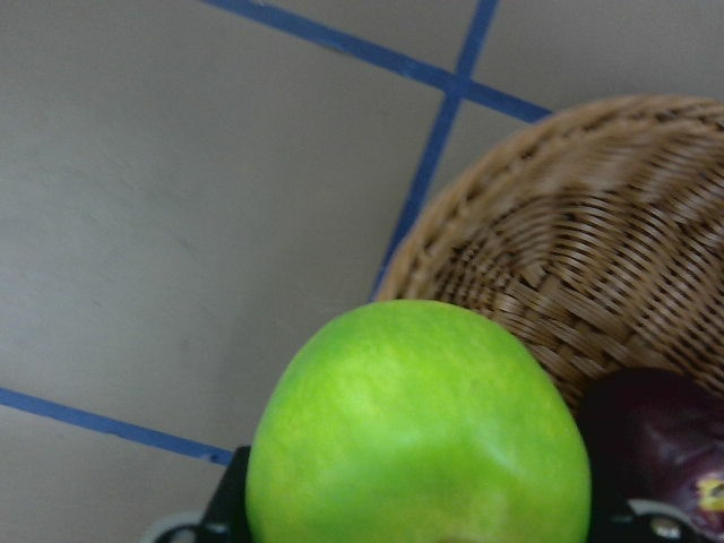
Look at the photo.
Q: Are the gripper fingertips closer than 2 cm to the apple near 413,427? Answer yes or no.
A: No
